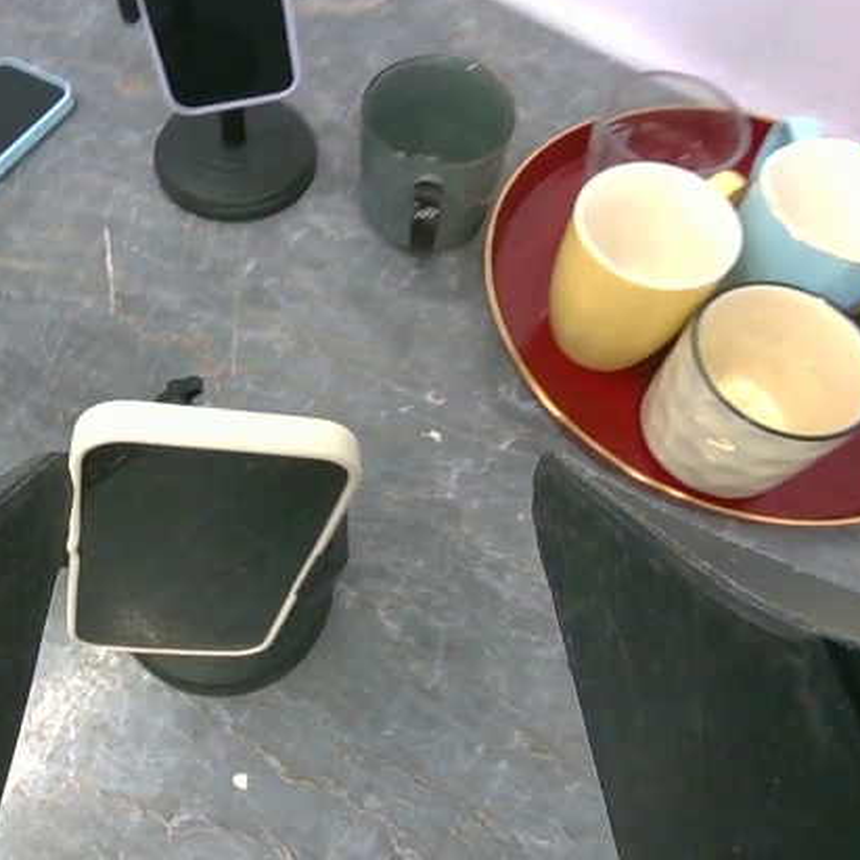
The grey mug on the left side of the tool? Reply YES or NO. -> NO
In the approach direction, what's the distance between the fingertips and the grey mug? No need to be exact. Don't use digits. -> Thirty-seven centimetres
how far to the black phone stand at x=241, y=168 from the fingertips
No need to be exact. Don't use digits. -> Forty-two centimetres
